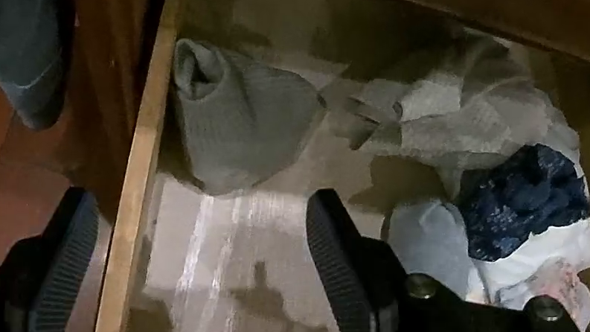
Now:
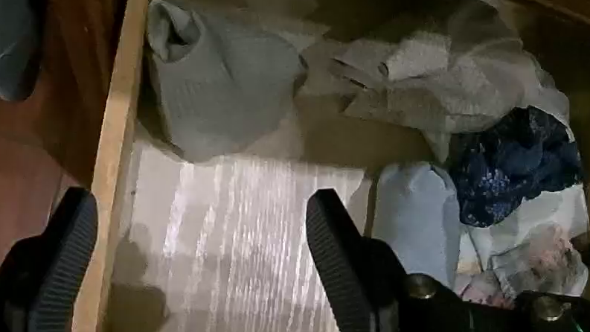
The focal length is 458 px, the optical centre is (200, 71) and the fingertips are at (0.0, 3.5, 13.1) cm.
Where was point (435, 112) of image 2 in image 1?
[447, 149]
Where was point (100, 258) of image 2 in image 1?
[120, 282]
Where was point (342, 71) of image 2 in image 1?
[359, 110]
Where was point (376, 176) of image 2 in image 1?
[389, 211]
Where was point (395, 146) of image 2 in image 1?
[408, 182]
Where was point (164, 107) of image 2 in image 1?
[188, 142]
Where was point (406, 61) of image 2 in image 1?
[420, 100]
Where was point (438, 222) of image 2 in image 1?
[447, 256]
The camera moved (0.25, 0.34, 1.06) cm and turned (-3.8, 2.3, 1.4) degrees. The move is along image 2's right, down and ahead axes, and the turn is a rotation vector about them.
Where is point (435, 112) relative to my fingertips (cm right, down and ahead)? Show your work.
In image 1: (447, 149)
Lens distortion: too large to triangulate
Depth by eye: about 23.8 cm
Right of the camera: about 13.5 cm
Down from the camera: about 2.4 cm
From the fingertips = (right, down, depth) - fingertips = (13.5, 2.4, 23.8) - (0.0, 3.5, 13.1) = (13.5, -1.1, 10.7) cm
Would closing now pinch that exact spot? no
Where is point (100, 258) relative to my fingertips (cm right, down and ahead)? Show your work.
In image 1: (120, 282)
Lens distortion: too large to triangulate
Depth by eye: about 17.0 cm
Right of the camera: about -4.0 cm
Down from the camera: about 7.5 cm
From the fingertips = (right, down, depth) - fingertips = (-4.0, 7.5, 17.0) - (0.0, 3.5, 13.1) = (-4.0, 4.0, 3.9) cm
Would closing now pinch that exact spot? no
